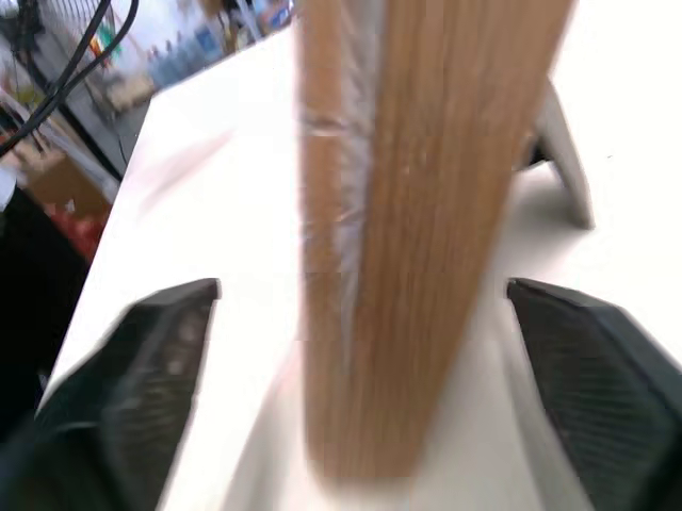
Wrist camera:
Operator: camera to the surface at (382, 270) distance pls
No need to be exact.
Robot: Estimated at 77 millimetres.
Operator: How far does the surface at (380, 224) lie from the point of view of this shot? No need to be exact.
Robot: About 73 millimetres from the camera.
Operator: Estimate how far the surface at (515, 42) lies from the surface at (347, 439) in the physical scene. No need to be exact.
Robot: My estimate is 90 millimetres.
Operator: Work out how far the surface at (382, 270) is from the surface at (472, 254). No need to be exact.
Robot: Around 19 millimetres.
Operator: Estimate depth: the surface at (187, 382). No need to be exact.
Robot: It's about 79 millimetres away.
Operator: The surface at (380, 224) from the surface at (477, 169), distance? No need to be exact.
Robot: Approximately 20 millimetres.
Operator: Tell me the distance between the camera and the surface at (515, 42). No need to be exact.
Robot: Approximately 66 millimetres.
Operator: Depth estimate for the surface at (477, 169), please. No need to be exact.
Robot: 74 millimetres, roughly.
